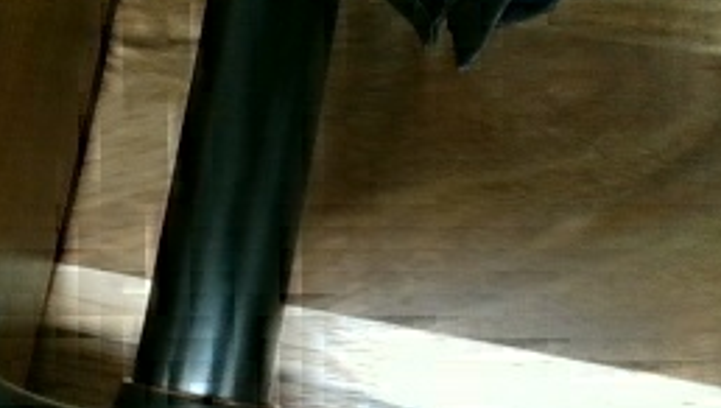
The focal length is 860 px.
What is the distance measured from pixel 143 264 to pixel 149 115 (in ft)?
0.116

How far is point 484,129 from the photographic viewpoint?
0.663 feet

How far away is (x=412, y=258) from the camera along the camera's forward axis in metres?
0.198

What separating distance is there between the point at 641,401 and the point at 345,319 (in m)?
0.066

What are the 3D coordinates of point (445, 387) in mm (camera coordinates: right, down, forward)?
(19, 41, 194)

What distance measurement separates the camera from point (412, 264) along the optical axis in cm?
19.8

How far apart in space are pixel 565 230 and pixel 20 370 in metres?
0.126

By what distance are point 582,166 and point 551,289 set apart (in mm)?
29

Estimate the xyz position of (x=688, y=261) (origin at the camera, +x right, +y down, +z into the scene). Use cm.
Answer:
(7.1, 1.2, 19.7)

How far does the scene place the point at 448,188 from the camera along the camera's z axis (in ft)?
0.657

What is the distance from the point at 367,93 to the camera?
0.204m

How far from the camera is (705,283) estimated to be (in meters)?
0.196

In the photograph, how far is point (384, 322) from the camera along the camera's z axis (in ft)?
0.645

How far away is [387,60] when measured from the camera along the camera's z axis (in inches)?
8.08

